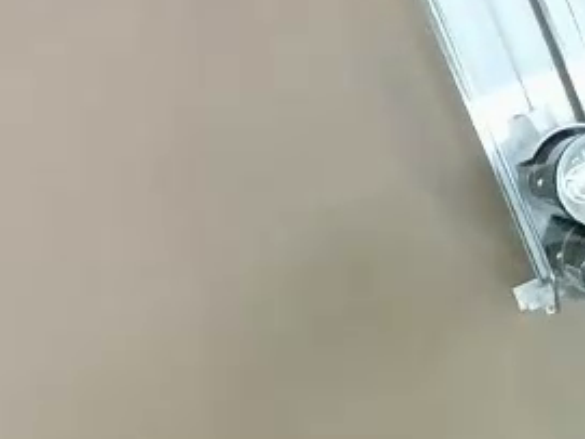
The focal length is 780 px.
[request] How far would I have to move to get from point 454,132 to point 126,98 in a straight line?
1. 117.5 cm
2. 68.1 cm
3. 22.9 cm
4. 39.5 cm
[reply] 3
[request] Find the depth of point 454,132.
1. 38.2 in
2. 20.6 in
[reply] 2
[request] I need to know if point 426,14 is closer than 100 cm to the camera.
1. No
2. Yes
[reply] 2
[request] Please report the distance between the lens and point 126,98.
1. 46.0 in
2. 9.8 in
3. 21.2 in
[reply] 3
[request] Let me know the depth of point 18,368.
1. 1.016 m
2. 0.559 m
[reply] 2
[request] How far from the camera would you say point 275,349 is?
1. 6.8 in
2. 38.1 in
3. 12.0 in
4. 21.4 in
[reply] 4
